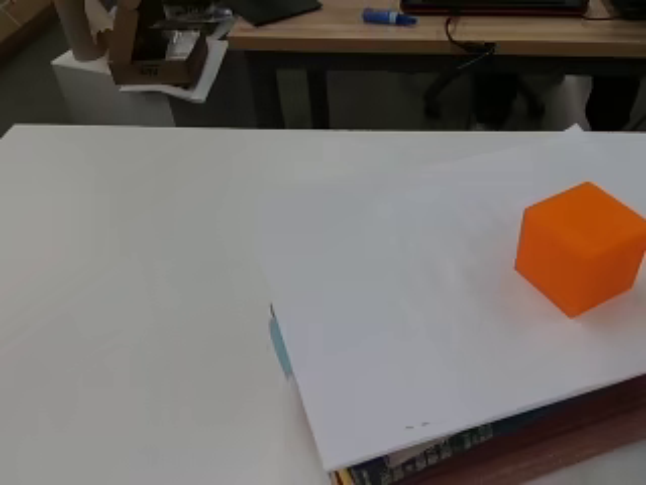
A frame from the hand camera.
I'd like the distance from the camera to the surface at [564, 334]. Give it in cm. approx. 35.4 cm
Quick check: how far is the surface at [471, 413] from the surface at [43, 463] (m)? approx. 0.331 m
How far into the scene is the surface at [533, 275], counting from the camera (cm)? approx. 37.9 cm
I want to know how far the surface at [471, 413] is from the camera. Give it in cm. approx. 32.2 cm
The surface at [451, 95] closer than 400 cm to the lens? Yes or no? yes
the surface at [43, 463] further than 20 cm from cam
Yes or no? yes
